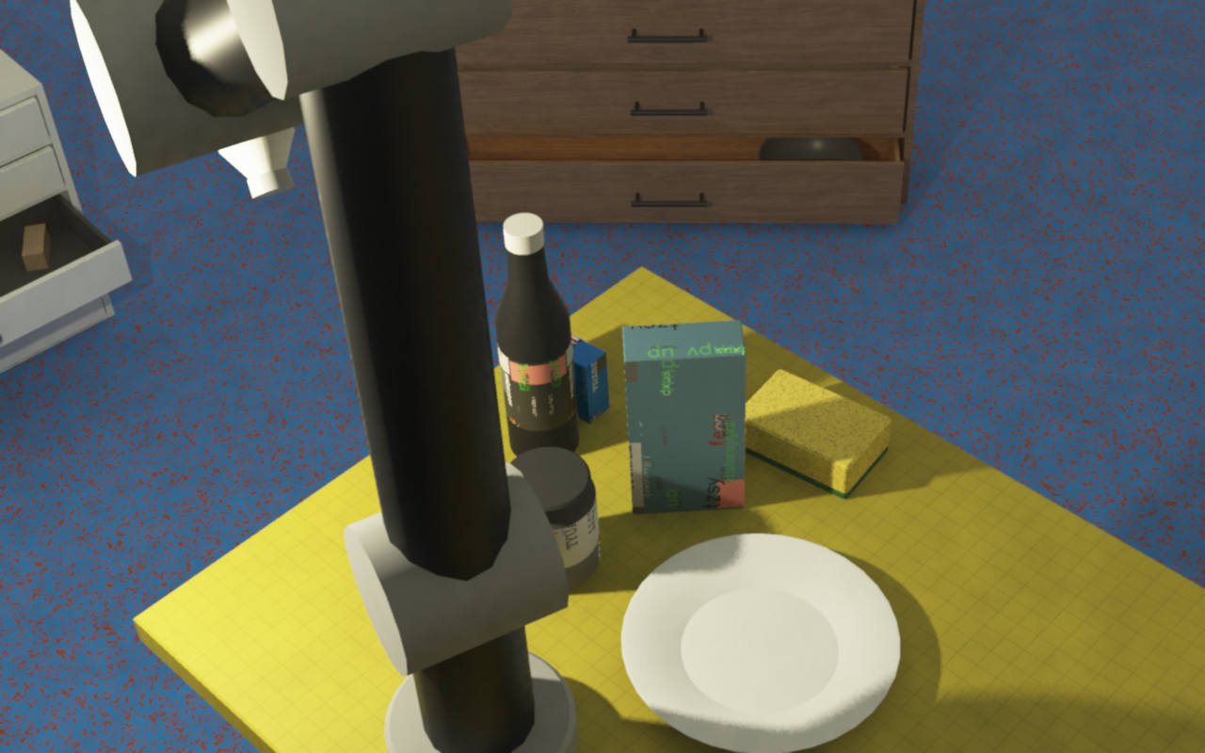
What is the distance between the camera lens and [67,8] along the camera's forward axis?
389.4cm

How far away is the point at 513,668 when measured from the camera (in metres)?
1.138

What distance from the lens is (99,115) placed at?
11.694 feet

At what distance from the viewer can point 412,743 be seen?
3.935 feet

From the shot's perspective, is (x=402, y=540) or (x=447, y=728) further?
(x=447, y=728)

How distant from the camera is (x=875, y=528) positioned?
4.501ft

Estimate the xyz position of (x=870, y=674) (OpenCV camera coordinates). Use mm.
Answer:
(195, 217, 1251)

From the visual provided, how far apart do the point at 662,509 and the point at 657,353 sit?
0.540 feet

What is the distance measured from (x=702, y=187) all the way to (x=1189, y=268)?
87.3 centimetres

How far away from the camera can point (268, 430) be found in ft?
9.334

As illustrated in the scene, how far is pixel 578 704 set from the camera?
4.133ft

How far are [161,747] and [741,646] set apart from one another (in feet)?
4.432

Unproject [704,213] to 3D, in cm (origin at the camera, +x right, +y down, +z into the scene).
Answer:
(18.8, -30.0, 315.7)

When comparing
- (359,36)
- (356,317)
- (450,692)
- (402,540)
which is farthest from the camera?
(450,692)

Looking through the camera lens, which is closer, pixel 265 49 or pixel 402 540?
pixel 265 49

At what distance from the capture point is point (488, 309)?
3047 millimetres

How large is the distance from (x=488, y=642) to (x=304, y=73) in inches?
17.80
